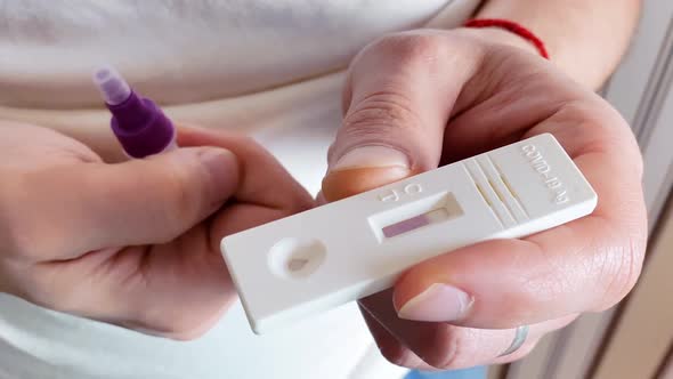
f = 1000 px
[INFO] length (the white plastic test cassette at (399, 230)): 6.4 cm
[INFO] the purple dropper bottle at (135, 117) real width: 1.2 cm
